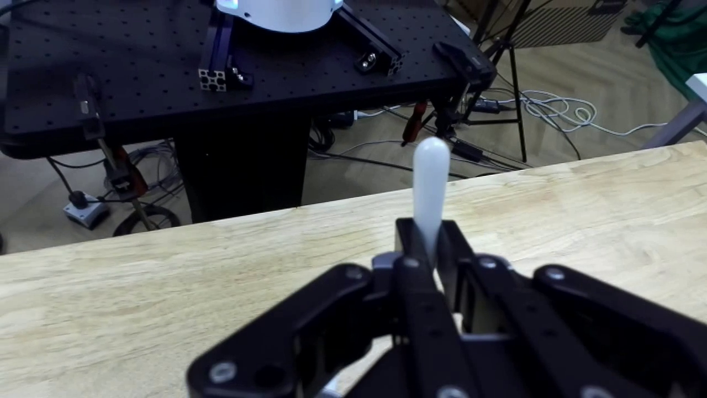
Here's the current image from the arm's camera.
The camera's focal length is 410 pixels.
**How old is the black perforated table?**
I can't tell the table's age from the photo.

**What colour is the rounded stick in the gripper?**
The stick is white.

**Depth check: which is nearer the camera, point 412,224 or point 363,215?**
Point 412,224.

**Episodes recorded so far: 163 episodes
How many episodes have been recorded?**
163 episodes

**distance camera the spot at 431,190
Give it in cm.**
15.7 cm.

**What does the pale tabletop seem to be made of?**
Light wood

